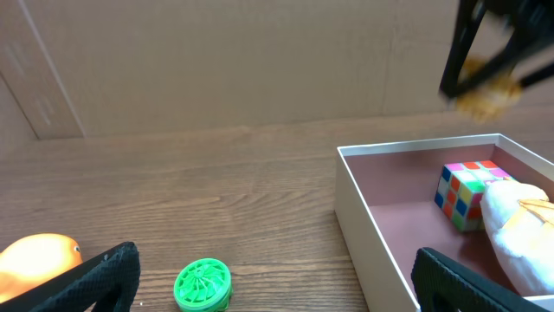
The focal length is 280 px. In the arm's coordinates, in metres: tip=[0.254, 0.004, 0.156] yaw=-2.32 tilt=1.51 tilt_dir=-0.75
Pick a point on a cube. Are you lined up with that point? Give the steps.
Cube: at (466, 177)
Going straight down, the gripper lands: below the image
Error right in the image ≈ 0.203 m
Error up in the image ≈ 0.191 m
Image right, in the arm's axes = (cos(yaw), sin(yaw)) = (cos(-2.32), sin(-2.32)) = (-0.681, -0.732)
Image up, in the arm's axes = (-sin(yaw), cos(yaw)) = (0.732, -0.681)
Move = error right * image right + error up * image up = 0.203 * (-0.681, -0.732) + 0.191 * (0.732, -0.681) = (0.002, -0.279) m
New position = tip + move = (0.254, 0.004) + (0.002, -0.279) = (0.256, -0.275) m
Length of the move = sqrt(0.002^2 + (-0.279)^2) = 0.279 m
Lined up (within 0.02 m)? 0.279 >= 0.02, so no
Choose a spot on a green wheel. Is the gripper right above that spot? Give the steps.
Green wheel: at (202, 289)
Going straight down, the gripper lands: below the image
Error right in the image ≈ -0.073 m
Error up in the image ≈ 0.090 m
Image right, in the arm's axes = (cos(yaw), sin(yaw)) = (cos(-2.32), sin(-2.32)) = (-0.681, -0.732)
Image up, in the arm's axes = (-sin(yaw), cos(yaw)) = (0.732, -0.681)
Move = error right * image right + error up * image up = -0.073 * (-0.681, -0.732) + 0.090 * (0.732, -0.681) = (0.116, -0.008) m
New position = tip + move = (0.254, 0.004) + (0.116, -0.008) = (0.370, -0.004) m
Length of the move = sqrt(0.116^2 + (-0.008)^2) = 0.116 m
Lined up (within 0.02 m)? 0.116 >= 0.02, so no
